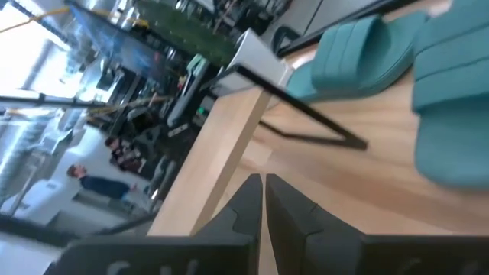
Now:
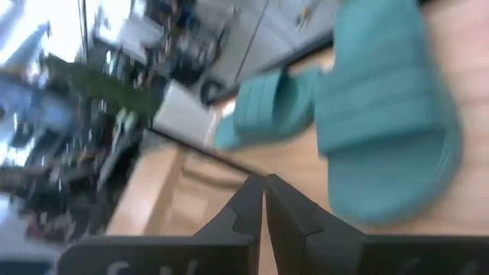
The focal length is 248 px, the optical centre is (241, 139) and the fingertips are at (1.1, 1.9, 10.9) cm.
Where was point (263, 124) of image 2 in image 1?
[345, 76]
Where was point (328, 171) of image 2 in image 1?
[419, 129]
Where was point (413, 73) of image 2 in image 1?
out of view
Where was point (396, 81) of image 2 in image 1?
out of view
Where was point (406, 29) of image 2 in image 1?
out of view
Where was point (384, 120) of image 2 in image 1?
out of view
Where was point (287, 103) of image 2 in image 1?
[377, 53]
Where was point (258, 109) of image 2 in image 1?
[341, 59]
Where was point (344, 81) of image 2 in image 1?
[460, 25]
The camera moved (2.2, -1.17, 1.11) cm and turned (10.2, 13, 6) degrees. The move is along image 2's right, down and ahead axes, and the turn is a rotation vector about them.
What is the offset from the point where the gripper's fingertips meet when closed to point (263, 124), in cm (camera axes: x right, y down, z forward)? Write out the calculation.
In image 1: (345, 76)
Lens distortion: small
With the camera's turn undone = (345, 76) rotated by (-10.2, -13, -6) degrees = (277, 117)
Disparity in x = 277 - 263 = 14 px
Pixels from centre = 277 - 241 = 36 px
Depth = (focal length × move right - pixels from centre × move ahead) / disparity = (248 × 2.2 - 36 × 1.11) / 14 = (545.6 - 39.96) / 14 = 505.64 / 14 = 36.1 cm
Right of the camera = (x - centre x) × depth / focal length = (263 - 241) × 36.1 / 248 = 3.2 cm
Down from the camera = (y - centre y) × depth / focal length = (124 - 139) × 36.1 / 248 = -2.2 cm
From the fingertips = (right, down, depth) - fingertips = (3.2, -2.2, 36.1) - (1.1, 1.9, 10.9) = (2.1, -4.1, 25.2) cm
Between the fingers? no
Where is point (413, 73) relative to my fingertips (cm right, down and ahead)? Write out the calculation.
In image 1: out of view, so can't triangulate
Estimated depth ≈ 18.0 cm
Right of the camera = (x - centre x) × depth / focal length = (413 - 241) × 18.0 / 248 = 12.5 cm
Down from the camera = (y - centre y) × depth / focal length = (73 - 139) × 18.0 / 248 = -4.8 cm
From the fingertips = (right, down, depth) - fingertips = (12.5, -4.8, 18.0) - (1.1, 1.9, 10.9) = (11.4, -6.7, 7.1) cm
Between the fingers? no
